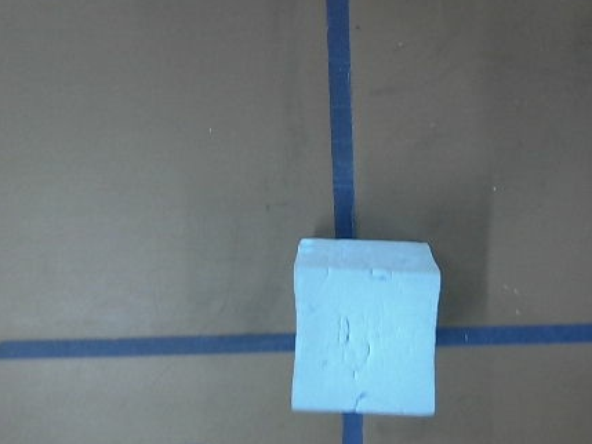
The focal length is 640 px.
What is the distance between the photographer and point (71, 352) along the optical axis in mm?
329

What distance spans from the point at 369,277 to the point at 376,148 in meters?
0.072

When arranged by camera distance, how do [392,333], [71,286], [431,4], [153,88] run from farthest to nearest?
[71,286] > [153,88] > [431,4] > [392,333]

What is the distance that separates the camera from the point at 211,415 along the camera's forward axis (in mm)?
329

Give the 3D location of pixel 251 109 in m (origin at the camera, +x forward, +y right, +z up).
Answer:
(0.295, -0.020, 0.051)

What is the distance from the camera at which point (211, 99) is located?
29.6cm

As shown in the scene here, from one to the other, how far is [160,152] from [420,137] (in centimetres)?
12.0

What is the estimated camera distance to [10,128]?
0.308 metres

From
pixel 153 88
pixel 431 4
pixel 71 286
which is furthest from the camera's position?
pixel 71 286

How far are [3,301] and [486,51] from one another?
0.259m

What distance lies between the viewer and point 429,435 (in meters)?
0.320

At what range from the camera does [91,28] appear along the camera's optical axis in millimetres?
294

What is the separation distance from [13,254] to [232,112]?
0.127 m

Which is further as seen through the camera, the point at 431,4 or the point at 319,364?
the point at 431,4

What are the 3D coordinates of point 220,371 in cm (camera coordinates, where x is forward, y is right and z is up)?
(32.3, -3.7, -7.5)

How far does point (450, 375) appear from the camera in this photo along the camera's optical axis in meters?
0.312

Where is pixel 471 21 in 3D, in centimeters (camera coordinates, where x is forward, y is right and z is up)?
(27.7, 7.8, 8.9)

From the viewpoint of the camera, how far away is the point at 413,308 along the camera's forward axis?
249mm

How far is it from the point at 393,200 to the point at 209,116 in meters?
0.094

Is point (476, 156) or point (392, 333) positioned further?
point (476, 156)

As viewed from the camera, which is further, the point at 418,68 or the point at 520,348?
the point at 520,348

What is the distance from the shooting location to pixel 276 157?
29.8 cm
